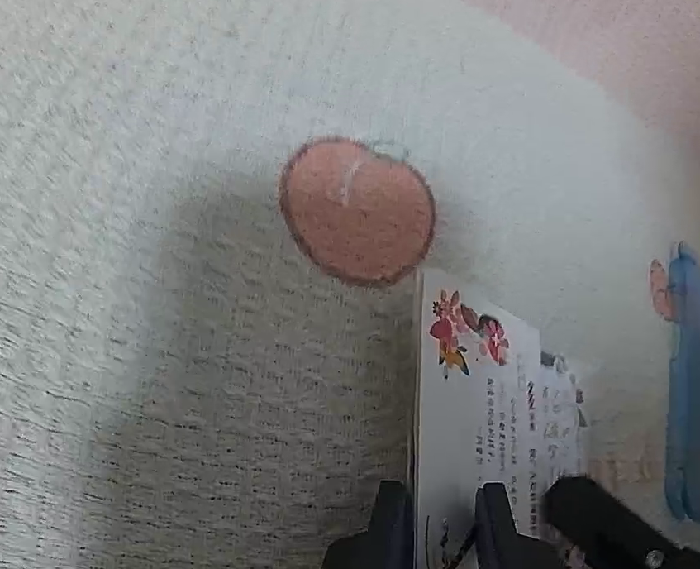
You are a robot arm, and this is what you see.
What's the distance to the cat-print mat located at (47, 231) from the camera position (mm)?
115
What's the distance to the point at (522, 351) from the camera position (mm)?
156
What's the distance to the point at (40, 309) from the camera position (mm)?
108
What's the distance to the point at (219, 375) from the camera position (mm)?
123
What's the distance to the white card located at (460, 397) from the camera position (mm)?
133
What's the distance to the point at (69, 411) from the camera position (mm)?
103
